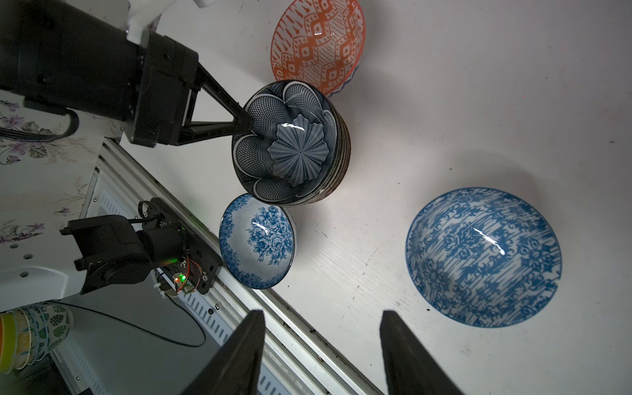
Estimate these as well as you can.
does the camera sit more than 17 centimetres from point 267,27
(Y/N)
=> Y
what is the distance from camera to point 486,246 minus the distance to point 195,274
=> roughly -15.3 centimetres
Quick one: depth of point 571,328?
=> roughly 21.7 centimetres
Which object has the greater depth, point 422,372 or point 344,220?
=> point 344,220
